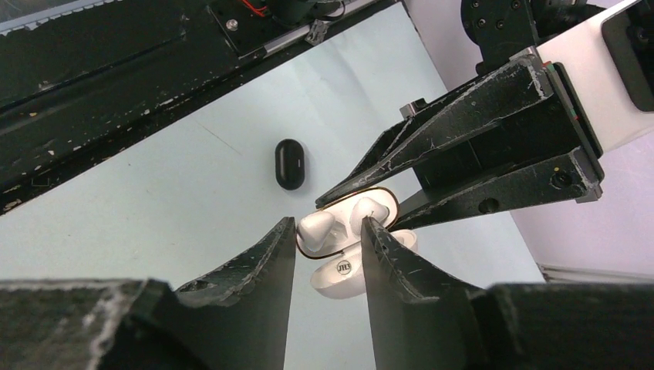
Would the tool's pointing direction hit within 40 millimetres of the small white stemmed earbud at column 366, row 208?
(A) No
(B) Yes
B
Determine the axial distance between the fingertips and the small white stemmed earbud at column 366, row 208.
0.7 centimetres
